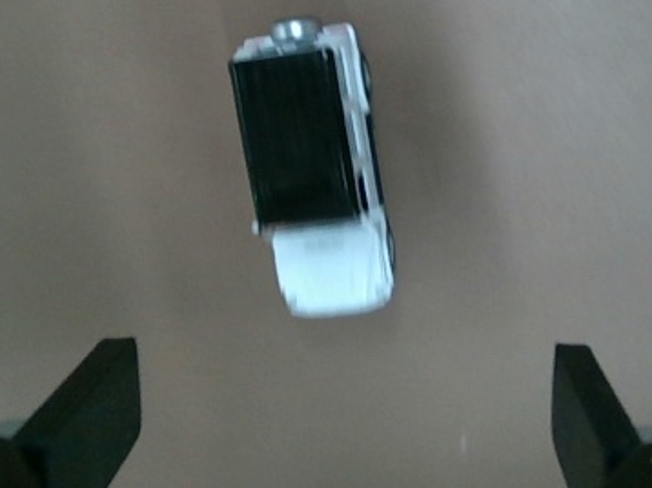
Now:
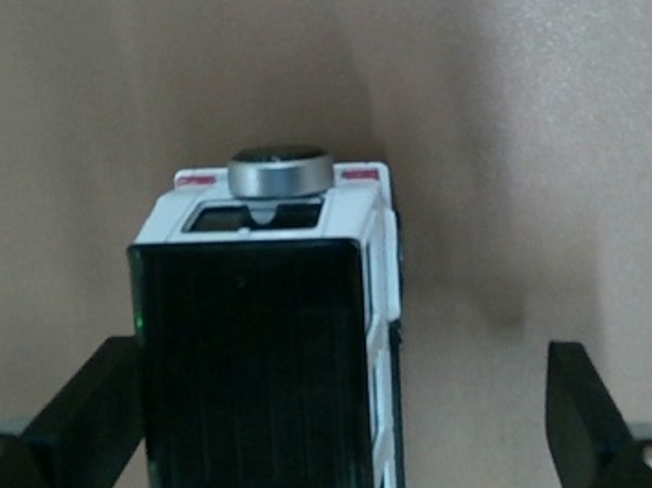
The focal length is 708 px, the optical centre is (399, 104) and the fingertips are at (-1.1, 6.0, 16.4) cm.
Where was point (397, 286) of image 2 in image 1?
[364, 91]
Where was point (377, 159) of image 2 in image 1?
[347, 21]
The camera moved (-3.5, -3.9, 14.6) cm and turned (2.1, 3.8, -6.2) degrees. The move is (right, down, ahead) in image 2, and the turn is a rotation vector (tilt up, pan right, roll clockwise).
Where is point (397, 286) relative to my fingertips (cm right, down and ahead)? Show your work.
Same point in image 1: (364, 91)
Lens distortion: small
Corrected for the turn = (364, 91) rotated by (-2.1, -3.8, 6.2) degrees = (317, 111)
Shift in y = 111 - 286 = -175 px
Pixels from centre = 111 - 104 = 7 px
Depth = (focal length · move down - pixels from centre · move ahead) / shift = (708 · (-3.9) - 7 · 14.6) / (-175) = (-2761.2 - 102.2) / (-175) = -2863.4 / (-175) = 16.4 cm
Right of the camera = (x - centre x) · depth / focal length = (397 - 399) · 16.4 / 708 = 0.0 cm
Down from the camera = (y - centre y) · depth / focal length = (286 - 104) · 16.4 / 708 = 4.2 cm
From the fingertips = (right, down, depth) - fingertips = (0.0, 4.2, 16.4) - (-1.1, 6.0, 16.4) = (1.1, -1.8, 0.0) cm
If I closed now, would that point be between the fingertips? maybe
